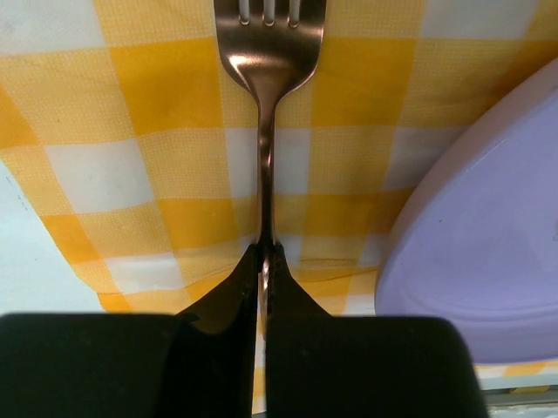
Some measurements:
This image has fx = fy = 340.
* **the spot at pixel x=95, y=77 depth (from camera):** 88 millimetres
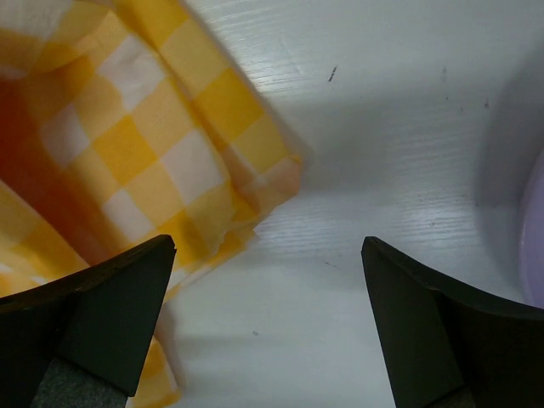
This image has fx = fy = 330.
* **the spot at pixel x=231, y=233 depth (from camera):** 168 millimetres
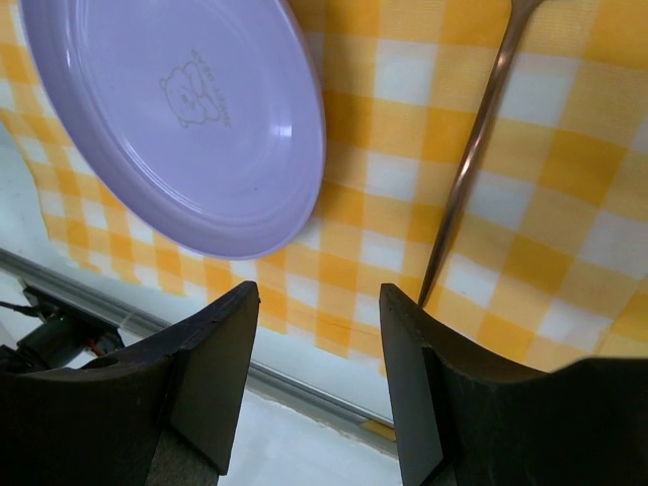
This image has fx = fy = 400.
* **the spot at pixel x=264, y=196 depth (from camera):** 244 millimetres
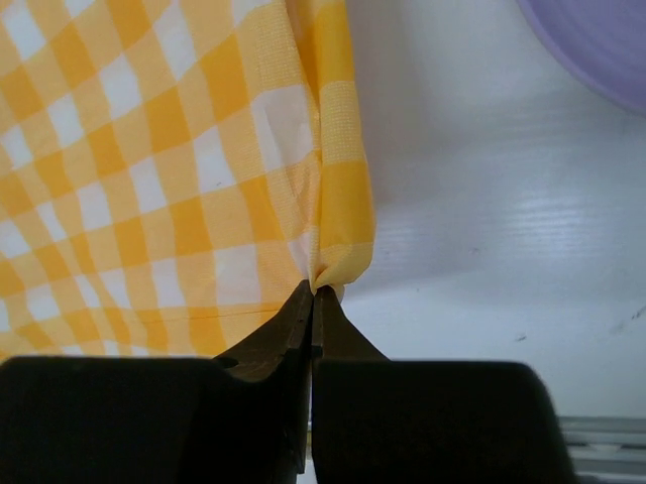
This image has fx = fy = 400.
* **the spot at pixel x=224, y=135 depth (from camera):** 189 millimetres
